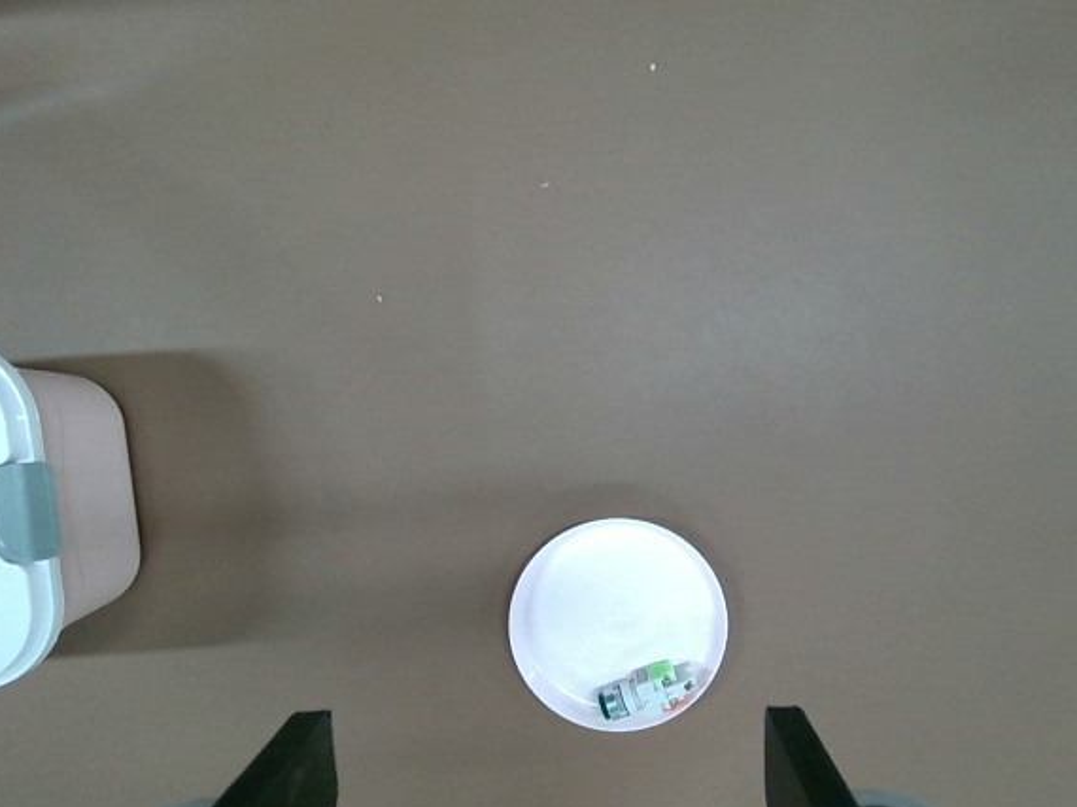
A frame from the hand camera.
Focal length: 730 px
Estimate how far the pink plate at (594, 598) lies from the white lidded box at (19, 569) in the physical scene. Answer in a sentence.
The pink plate lies at a distance from the white lidded box of about 0.41 m.

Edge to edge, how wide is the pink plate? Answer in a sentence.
The estimated width of the pink plate is 0.19 m.

